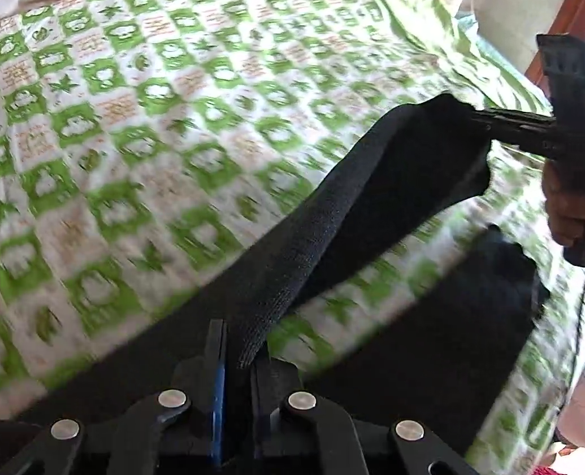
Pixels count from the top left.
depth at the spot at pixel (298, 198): 0.28 meters
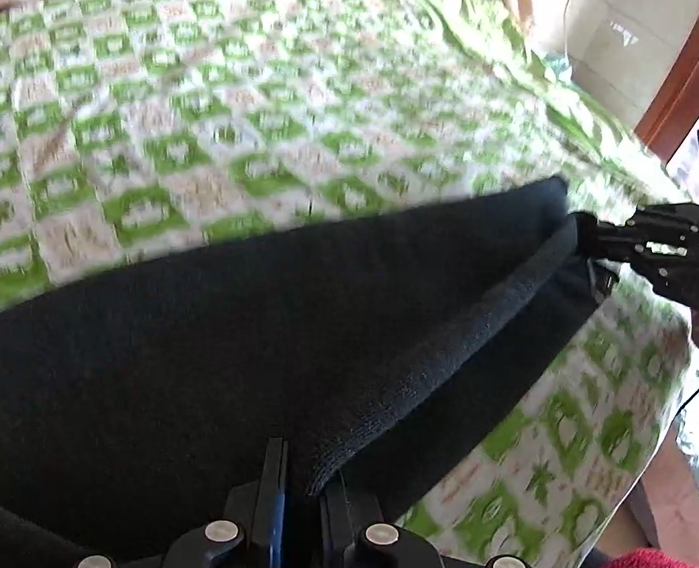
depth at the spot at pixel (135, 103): 0.27 meters
